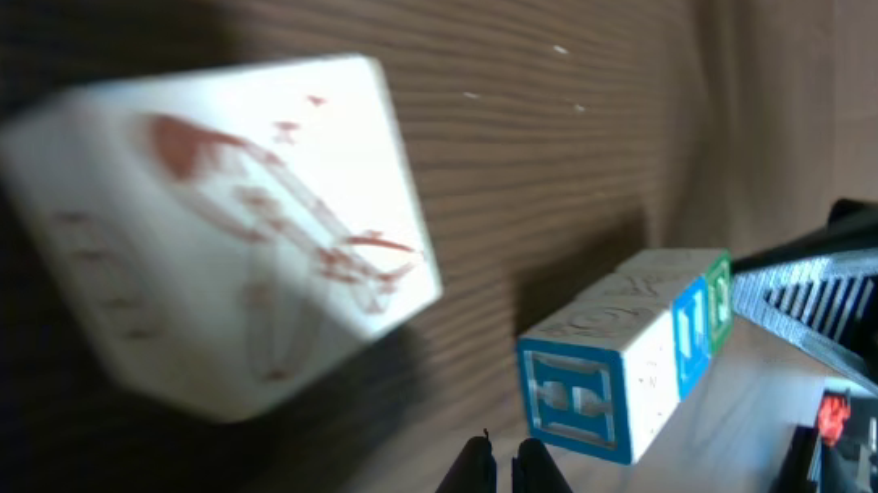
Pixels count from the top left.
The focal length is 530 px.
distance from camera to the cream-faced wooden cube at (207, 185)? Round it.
5 cm
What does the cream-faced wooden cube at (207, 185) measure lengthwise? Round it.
4 cm
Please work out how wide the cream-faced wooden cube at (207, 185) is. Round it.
3 cm
